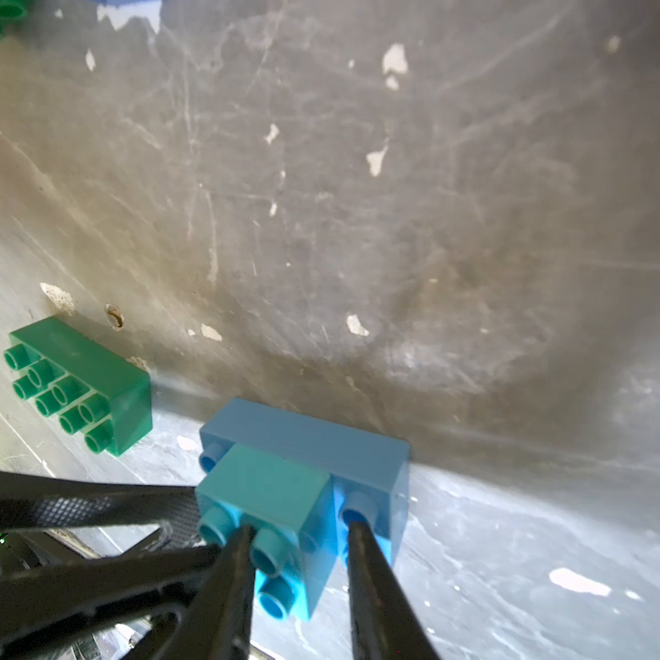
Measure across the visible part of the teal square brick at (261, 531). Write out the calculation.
True span ~ 3.7 cm
Edge pixels: (200, 513), (336, 555)
Span in the image = sqrt((336 - 200)**2 + (555 - 513)**2) = 142 px
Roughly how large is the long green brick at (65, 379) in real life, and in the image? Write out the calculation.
True span ~ 6.4 cm
Edge pixels: (11, 346), (150, 430)
Span in the image = sqrt((150 - 11)**2 + (430 - 346)**2) = 162 px
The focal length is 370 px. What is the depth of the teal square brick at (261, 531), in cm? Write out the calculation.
Distance from the camera = focal length * true span / span in the image = 370 * 3.7 / 142 = 9.6 cm
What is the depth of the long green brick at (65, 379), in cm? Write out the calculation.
Distance from the camera = focal length * true span / span in the image = 370 * 6.4 / 162 = 14.6 cm
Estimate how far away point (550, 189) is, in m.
0.06
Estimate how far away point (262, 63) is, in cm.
7.5
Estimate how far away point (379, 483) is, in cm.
8.8
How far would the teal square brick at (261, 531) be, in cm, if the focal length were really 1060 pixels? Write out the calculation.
Distance from the camera = focal length * true span / span in the image = 1060 * 3.7 / 142 = 27.6 cm
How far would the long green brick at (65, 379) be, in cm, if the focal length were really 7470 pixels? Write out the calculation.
Distance from the camera = focal length * true span / span in the image = 7470 * 6.4 / 162 = 295.1 cm
